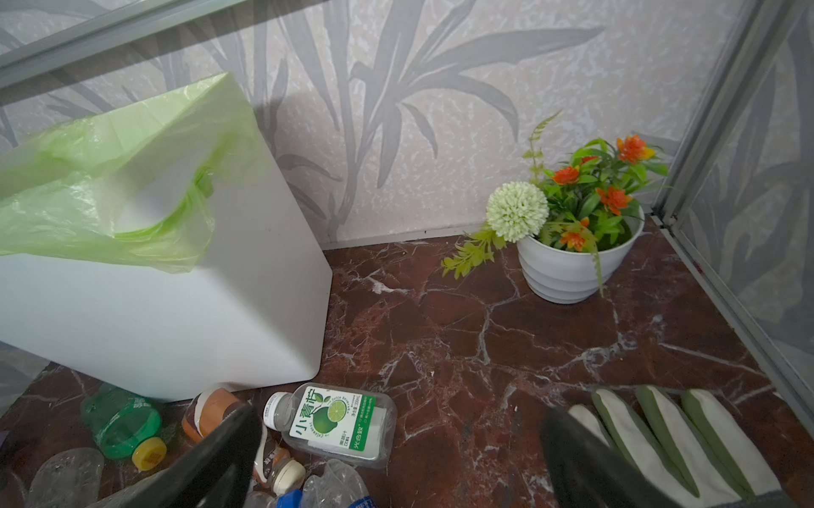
Pick whichever of the lime-label bottle seen at [335, 421] and the glove seen at [674, 436] is closer to the fingertips.
A: the lime-label bottle
B: the glove
A: the lime-label bottle
